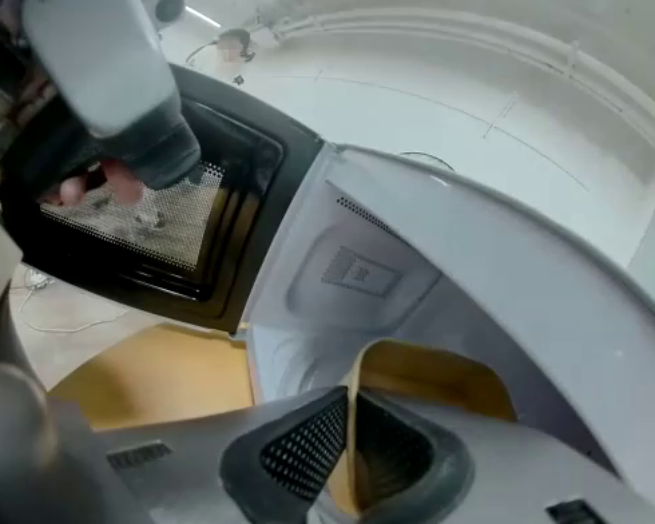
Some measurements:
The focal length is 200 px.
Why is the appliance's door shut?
It isn't shut; the door is open.
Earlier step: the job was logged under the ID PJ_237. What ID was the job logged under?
The job was logged under PJ_237.
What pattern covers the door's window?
Mesh
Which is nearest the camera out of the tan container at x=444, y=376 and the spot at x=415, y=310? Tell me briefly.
The tan container at x=444, y=376 is closest.
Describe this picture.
A gripper holds the edge of a tan container at the opening of a white microwave with its dark door open.
